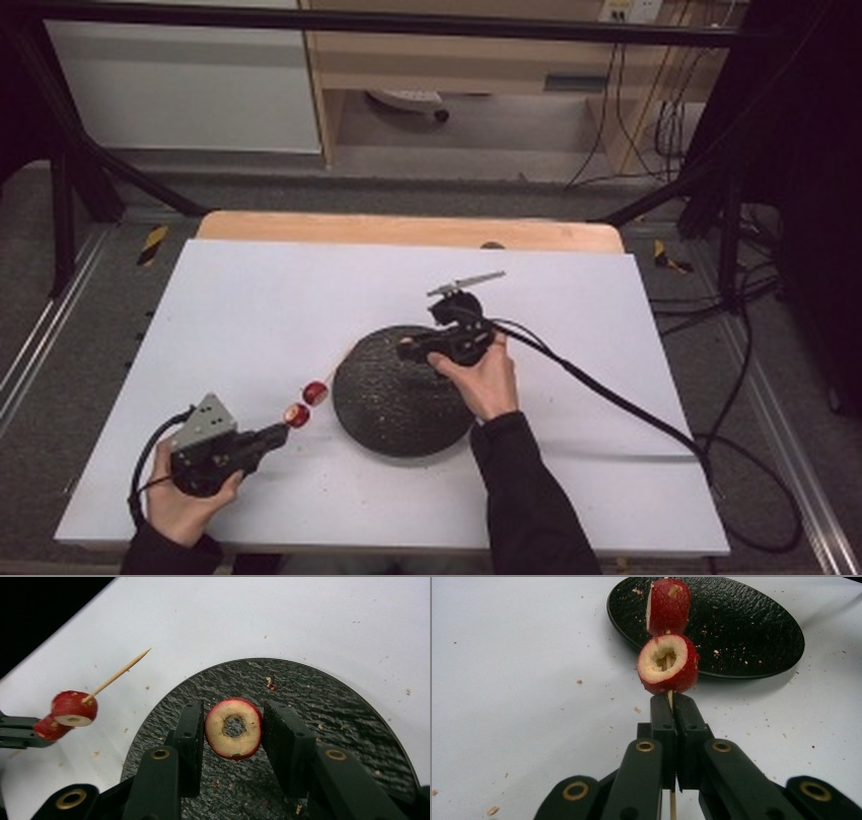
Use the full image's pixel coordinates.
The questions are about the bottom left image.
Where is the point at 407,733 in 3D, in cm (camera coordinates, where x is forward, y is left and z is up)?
(15.7, -13.9, -2.5)

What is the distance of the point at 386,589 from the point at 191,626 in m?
0.208

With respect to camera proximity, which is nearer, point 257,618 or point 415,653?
point 415,653

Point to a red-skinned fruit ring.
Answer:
(225, 746)

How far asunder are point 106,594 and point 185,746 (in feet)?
1.391

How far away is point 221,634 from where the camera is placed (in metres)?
0.258

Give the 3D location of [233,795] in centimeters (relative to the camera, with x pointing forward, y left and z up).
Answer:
(16.9, -1.5, -7.5)

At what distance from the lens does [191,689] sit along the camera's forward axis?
0.212 m

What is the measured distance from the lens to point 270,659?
7.64 inches

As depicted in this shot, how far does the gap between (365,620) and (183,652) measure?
0.191m

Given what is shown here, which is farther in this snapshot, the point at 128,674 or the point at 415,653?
the point at 128,674

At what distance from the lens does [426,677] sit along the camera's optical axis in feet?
0.553

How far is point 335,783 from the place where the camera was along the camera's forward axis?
5.3 centimetres

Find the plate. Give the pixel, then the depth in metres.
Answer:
[325,694], 0.170 metres

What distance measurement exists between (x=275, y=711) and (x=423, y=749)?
0.453 ft

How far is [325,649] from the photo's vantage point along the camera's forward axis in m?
0.206

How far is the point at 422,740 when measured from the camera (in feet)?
0.500

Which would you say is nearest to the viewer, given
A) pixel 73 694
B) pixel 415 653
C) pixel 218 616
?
pixel 73 694

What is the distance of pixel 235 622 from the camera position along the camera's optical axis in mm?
260
